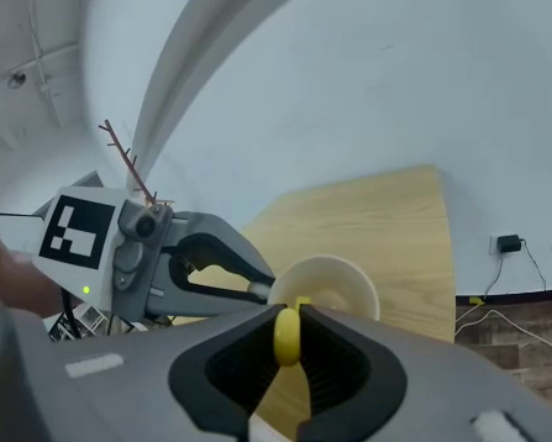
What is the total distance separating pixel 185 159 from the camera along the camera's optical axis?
3.657 ft

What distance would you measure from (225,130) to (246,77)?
0.266 m

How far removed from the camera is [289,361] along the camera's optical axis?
0.279ft

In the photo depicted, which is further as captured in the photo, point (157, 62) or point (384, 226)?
point (157, 62)

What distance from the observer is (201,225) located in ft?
0.547

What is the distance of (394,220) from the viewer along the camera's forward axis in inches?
11.90

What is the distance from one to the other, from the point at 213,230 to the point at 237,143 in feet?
2.346

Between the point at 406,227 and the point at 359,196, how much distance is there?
19.1cm

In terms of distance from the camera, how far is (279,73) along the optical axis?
1.610 feet

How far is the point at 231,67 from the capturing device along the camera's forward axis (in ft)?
1.832

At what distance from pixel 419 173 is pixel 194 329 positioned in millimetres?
544

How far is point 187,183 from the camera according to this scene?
1.305m

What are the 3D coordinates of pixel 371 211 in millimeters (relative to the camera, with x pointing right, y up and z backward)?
(202, 19, -365)

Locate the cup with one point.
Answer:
[332, 287]

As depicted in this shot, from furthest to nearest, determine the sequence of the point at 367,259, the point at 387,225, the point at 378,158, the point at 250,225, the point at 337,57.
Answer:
1. the point at 250,225
2. the point at 378,158
3. the point at 337,57
4. the point at 387,225
5. the point at 367,259

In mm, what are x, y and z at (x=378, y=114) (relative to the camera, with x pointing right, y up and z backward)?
(275, 291, -416)

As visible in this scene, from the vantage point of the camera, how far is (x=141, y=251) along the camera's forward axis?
13.2cm
